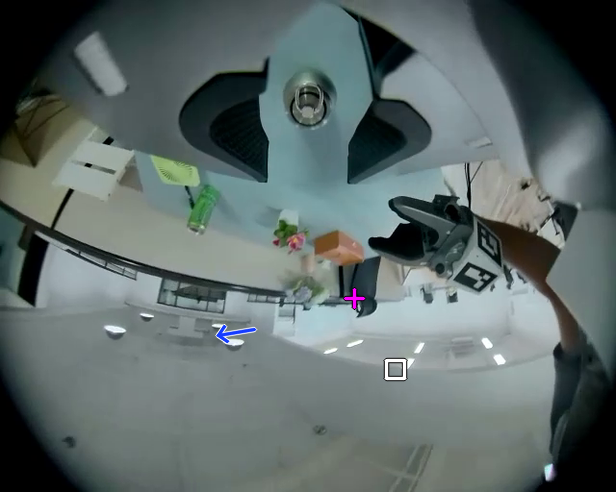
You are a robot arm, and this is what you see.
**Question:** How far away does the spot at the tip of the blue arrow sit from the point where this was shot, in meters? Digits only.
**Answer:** 5.50

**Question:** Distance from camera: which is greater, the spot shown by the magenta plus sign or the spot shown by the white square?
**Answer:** spot shown by the white square

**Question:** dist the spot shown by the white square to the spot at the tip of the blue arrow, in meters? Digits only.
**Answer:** 6.85

